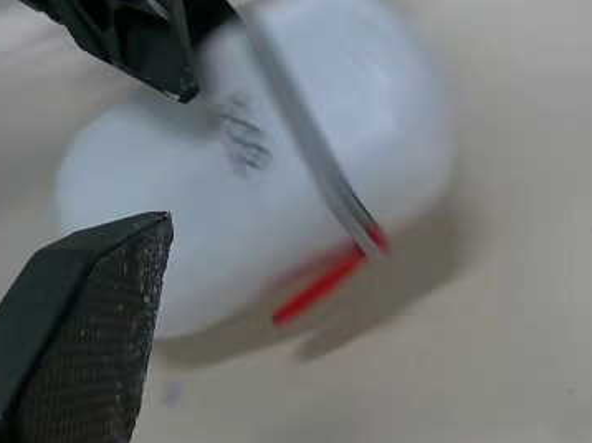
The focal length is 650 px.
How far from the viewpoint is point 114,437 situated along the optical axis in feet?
0.260

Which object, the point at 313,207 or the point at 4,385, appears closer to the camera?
the point at 4,385

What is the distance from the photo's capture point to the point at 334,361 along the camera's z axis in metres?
0.175

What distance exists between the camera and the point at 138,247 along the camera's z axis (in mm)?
87

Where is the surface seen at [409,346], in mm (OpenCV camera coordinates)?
(31, 33, 175)

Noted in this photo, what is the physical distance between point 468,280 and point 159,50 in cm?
10.5

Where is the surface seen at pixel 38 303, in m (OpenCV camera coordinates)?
(-0.027, 0.008, 0.070)

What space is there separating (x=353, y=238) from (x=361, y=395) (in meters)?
0.040

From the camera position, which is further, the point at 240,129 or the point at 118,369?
the point at 240,129

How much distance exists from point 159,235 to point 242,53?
0.246ft

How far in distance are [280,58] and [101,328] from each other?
101 mm

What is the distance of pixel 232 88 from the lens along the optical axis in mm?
159

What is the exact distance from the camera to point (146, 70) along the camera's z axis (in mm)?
159

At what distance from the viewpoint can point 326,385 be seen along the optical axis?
6.73 inches

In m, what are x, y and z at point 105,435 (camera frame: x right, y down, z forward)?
(-0.022, 0.024, 0.076)

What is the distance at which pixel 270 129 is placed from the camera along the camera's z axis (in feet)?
0.509

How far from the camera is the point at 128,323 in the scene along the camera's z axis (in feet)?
0.277

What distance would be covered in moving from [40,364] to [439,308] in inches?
5.27

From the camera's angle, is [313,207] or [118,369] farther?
[313,207]

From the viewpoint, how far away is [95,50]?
165 mm
